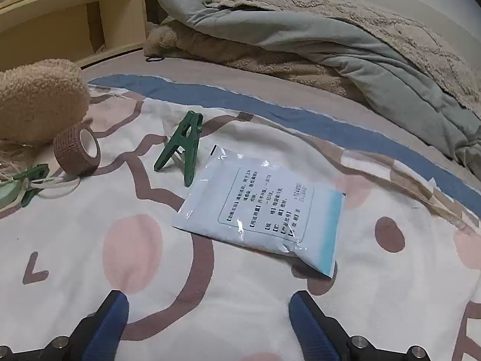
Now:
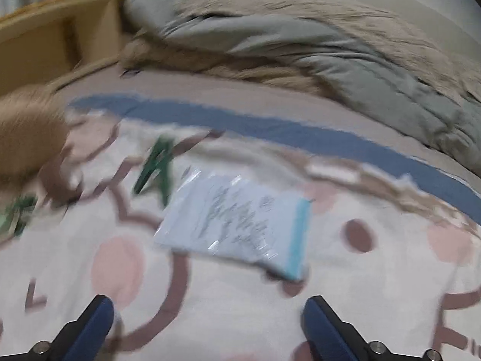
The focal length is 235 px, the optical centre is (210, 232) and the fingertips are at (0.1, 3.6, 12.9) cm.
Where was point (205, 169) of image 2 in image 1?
[233, 150]
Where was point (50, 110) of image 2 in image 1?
[72, 79]
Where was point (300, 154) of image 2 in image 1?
[332, 145]
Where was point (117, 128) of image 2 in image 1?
[140, 105]
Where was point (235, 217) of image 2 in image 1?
[265, 204]
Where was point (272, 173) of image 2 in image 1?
[304, 161]
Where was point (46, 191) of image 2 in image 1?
[59, 164]
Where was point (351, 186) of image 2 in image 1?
[384, 183]
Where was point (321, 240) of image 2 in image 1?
[351, 235]
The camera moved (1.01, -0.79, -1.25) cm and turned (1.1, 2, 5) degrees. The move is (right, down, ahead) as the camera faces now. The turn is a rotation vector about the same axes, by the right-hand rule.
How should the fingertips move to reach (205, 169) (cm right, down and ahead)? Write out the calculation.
Match in image 1: (233, 150)
Lens distortion: too large to triangulate
Depth by eye ≈ 18.3 cm
Right of the camera = (x - centre x) · depth / focal length = (205 - 210) · 18.3 / 235 = -0.4 cm
Down from the camera = (y - centre y) · depth / focal length = (169 - 232) · 18.3 / 235 = -4.9 cm
Offset = (right, down, depth) - fingertips = (-0.4, -4.9, 18.3) - (0.1, 3.6, 12.9) = (-0.5, -8.5, 5.4) cm
If I closed now, would that point be between the fingertips? no
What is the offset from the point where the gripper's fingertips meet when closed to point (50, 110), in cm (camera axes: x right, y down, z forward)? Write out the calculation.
Match in image 1: (72, 79)
Lens distortion: too large to triangulate
Depth by eye ≈ 17.5 cm
Right of the camera ≈ -16.4 cm
Down from the camera ≈ -12.5 cm
Offset = (right, down, depth) - fingertips = (-16.4, -12.5, 17.5) - (0.1, 3.6, 12.9) = (-16.5, -16.1, 4.6) cm
If I closed now, would that point be between the fingertips? no
